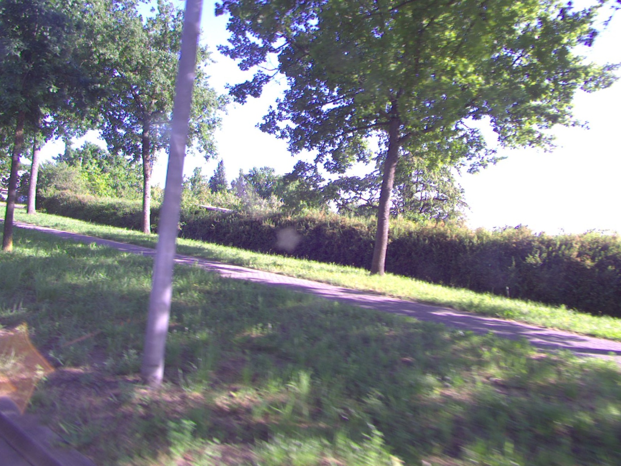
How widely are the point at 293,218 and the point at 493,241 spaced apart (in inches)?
417

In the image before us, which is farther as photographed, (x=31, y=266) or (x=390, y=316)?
(x=31, y=266)

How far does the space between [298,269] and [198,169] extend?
2792 inches

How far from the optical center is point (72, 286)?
6.62 m

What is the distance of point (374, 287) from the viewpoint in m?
9.63

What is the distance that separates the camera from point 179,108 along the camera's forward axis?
9.82ft

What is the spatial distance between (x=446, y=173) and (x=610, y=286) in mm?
14511

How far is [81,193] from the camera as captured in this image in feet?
130

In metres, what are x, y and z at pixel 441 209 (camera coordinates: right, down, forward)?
(9.22, -1.60, 26.39)

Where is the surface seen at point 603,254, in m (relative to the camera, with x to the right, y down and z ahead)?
(9.27, 0.66, 11.58)

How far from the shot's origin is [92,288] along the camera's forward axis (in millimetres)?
6356

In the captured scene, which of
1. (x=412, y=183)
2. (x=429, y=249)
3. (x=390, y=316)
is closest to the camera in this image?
(x=390, y=316)

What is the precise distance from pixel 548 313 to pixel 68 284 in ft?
31.5

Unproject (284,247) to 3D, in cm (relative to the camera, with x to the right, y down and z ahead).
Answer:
(-126, 70, 1936)

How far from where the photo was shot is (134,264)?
9427mm

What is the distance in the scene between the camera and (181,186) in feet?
9.99

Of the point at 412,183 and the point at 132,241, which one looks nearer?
the point at 132,241

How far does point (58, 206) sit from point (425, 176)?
112 ft

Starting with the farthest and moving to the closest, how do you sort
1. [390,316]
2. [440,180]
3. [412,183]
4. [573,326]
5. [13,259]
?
[412,183], [440,180], [13,259], [573,326], [390,316]

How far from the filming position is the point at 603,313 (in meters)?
10.8

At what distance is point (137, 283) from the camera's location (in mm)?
7257

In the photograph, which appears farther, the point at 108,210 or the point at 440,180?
the point at 108,210

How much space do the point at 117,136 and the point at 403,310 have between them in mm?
16211
